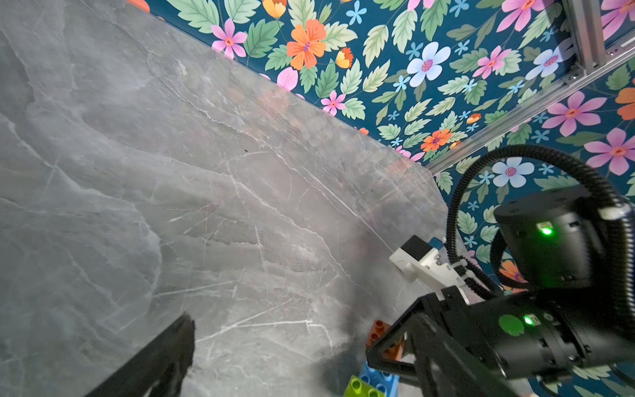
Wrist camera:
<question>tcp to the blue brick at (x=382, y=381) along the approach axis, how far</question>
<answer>5.2 centimeters</answer>
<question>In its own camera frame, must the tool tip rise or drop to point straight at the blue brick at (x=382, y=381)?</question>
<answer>down</answer>
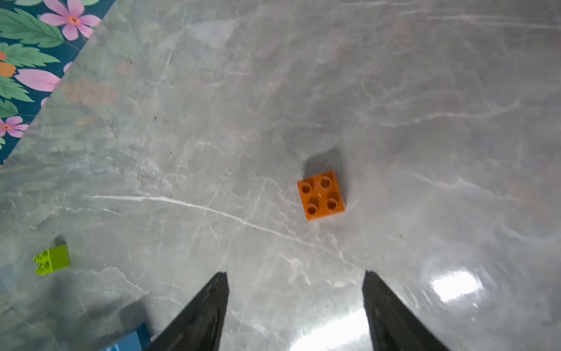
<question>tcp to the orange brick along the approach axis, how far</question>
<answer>7.1 centimeters</answer>
